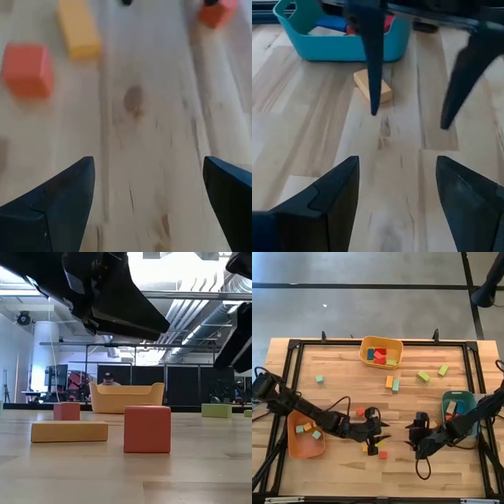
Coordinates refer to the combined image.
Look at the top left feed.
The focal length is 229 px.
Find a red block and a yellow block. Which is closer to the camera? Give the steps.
Red block: at (27, 69), depth: about 16.3 cm
Yellow block: at (78, 28), depth: about 20.7 cm
Compare the depths: 16.3 < 20.7
Closer to the camera: red block
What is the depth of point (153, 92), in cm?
21.3
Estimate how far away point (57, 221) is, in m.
0.066
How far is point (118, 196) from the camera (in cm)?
16.9
